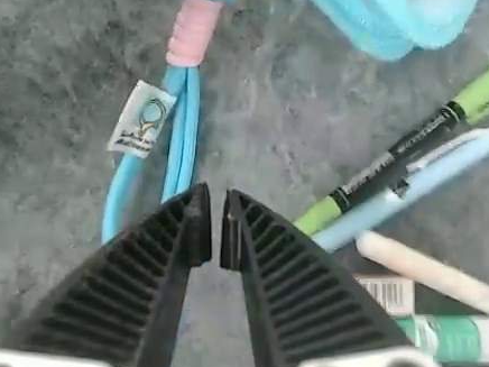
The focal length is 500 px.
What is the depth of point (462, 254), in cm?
24.7
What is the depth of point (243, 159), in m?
0.233
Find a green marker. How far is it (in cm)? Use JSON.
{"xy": [413, 147], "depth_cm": 23.7}
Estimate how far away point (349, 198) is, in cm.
23.1
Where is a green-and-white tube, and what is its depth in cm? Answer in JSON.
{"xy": [448, 336], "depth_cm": 22.8}
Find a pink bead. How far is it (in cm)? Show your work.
Pixel: (193, 26)
Edge pixels: (174, 23), (212, 35)
Size in pixels = √((212 − 174)² + (35 − 23)²) = 40 px
Actual size ≈ 1.7 cm
Depth = focal length × actual size / size in pixels = 500 × 1.7 / 40 = 21.2 cm
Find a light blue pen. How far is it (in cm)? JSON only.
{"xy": [417, 179], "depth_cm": 23.7}
